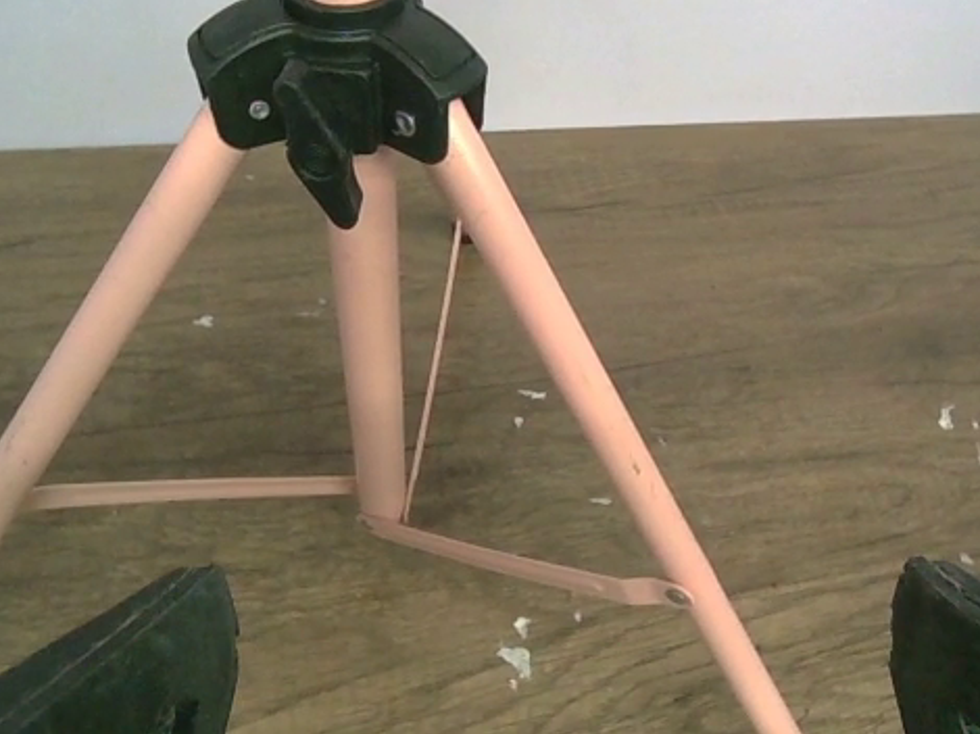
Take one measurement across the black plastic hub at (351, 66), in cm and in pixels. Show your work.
True size: about 4.7 cm
Endpoints: (258, 146), (423, 6)
Size in the image = sqrt((423 - 258)^2 + (146 - 6)^2) = 216 px
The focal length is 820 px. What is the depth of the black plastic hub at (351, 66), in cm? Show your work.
Depth = focal length * true size / size in the image = 820 * 4.7 / 216 = 17.8 cm
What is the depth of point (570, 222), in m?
0.54
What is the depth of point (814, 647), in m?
0.36
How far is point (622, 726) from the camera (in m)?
0.33
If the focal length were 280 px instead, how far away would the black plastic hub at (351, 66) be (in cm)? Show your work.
Depth = focal length * true size / size in the image = 280 * 4.7 / 216 = 6.1 cm
